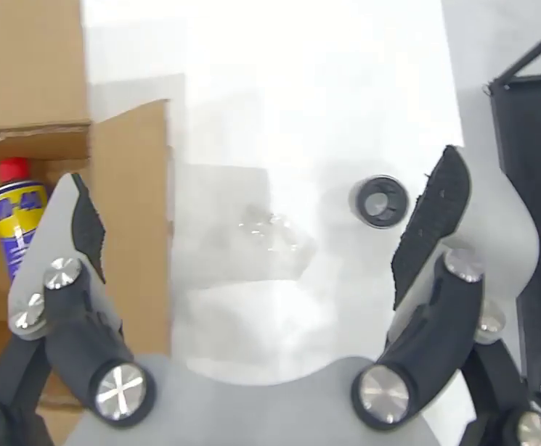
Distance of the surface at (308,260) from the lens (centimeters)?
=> It's about 42.0 centimeters away.
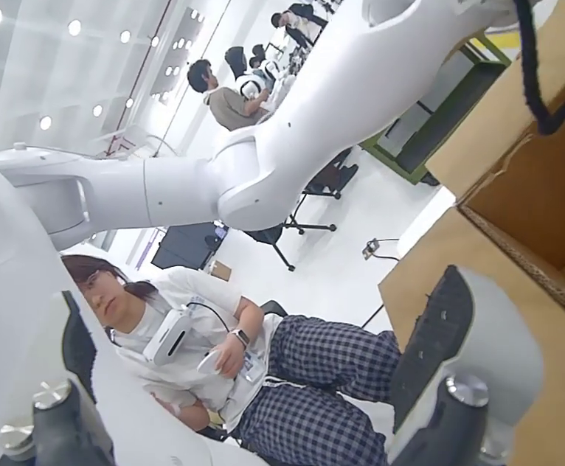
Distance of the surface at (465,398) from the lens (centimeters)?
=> It's about 7.0 centimeters away.
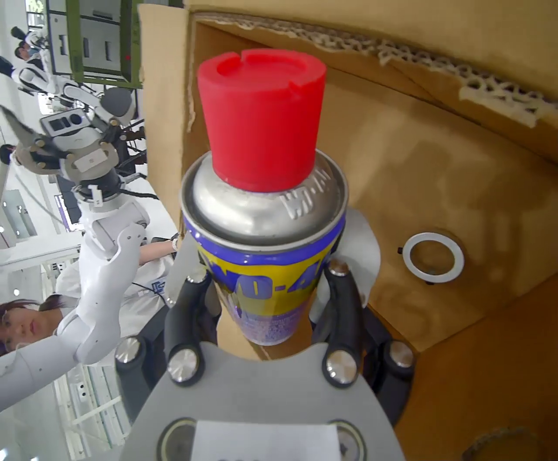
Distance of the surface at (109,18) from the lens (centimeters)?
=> It's about 105.9 centimeters away.
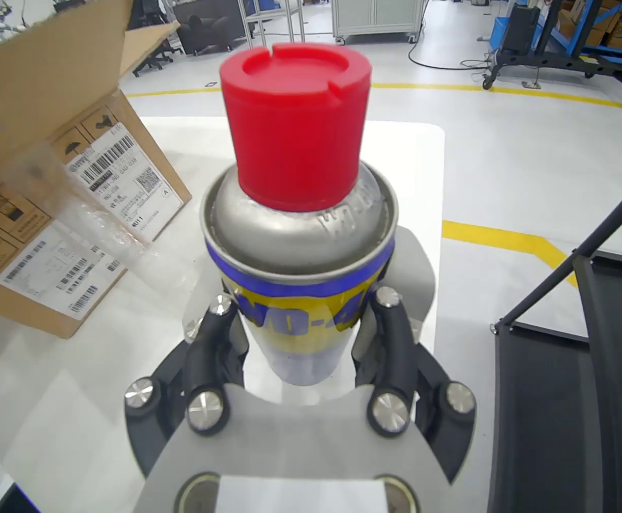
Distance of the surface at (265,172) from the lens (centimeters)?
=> It's about 5.9 centimeters away.
